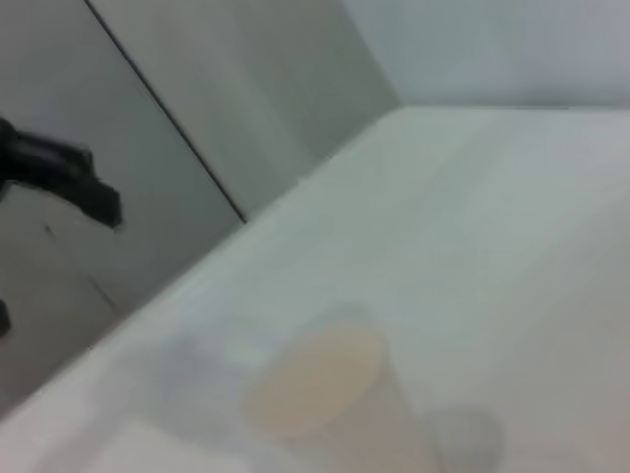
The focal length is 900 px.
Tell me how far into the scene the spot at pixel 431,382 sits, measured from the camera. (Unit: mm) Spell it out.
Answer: Four hundred seventy-eight millimetres.
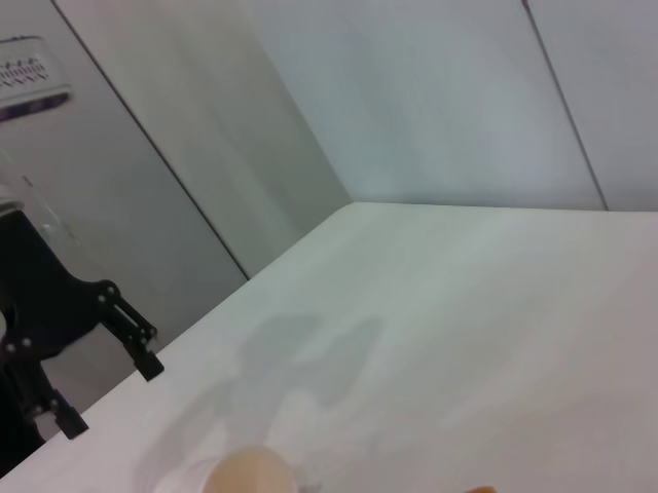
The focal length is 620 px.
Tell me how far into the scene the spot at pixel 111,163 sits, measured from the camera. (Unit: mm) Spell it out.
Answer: One thousand one hundred sixty-one millimetres.
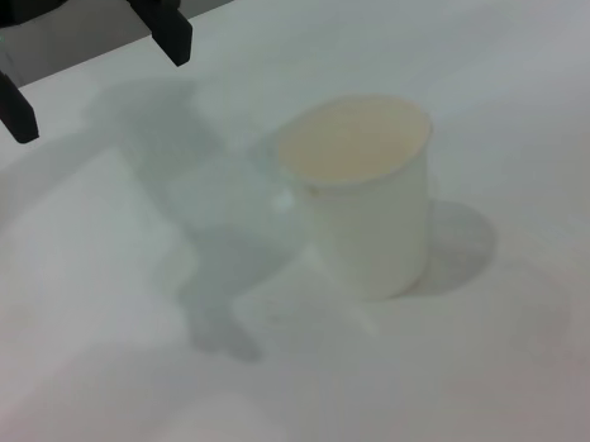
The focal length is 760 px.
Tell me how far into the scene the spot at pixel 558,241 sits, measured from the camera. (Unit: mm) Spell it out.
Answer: Three hundred seventy-seven millimetres.
